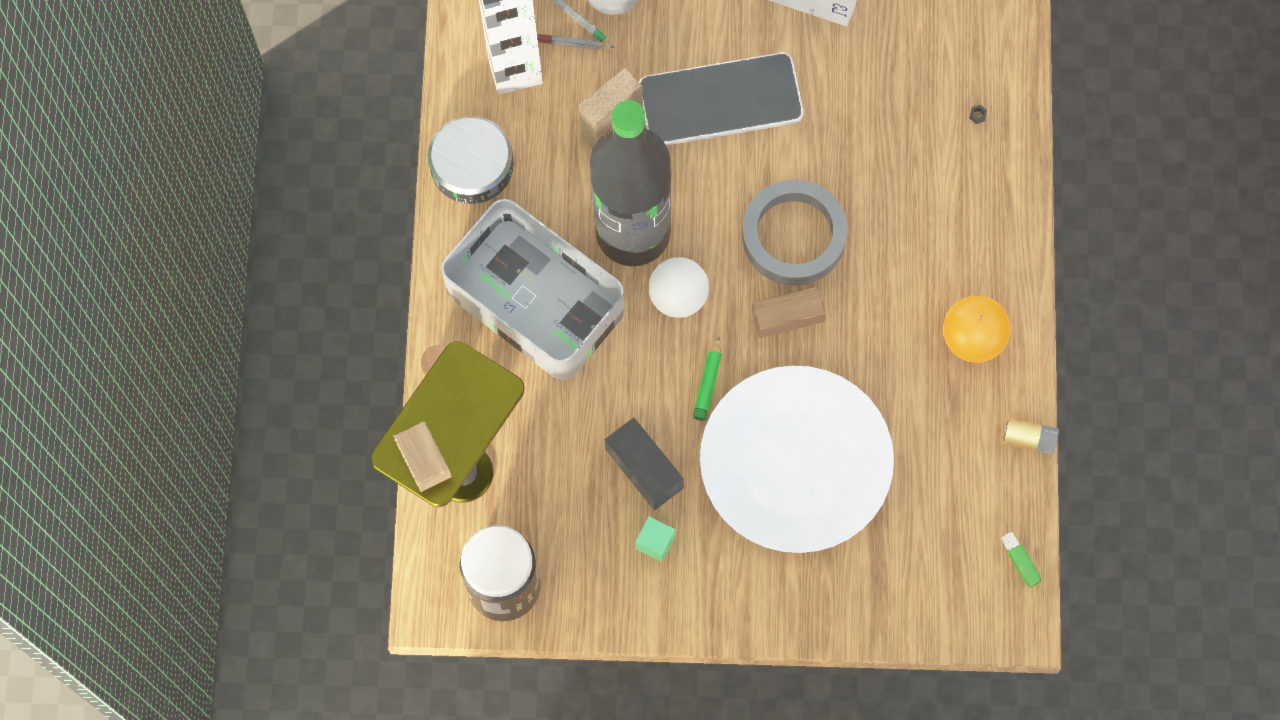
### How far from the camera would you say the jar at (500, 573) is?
Roughly 2.39 meters.

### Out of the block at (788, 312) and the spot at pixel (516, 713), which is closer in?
Looks like the block at (788, 312).

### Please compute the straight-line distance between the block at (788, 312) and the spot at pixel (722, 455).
Just about 0.16 meters.

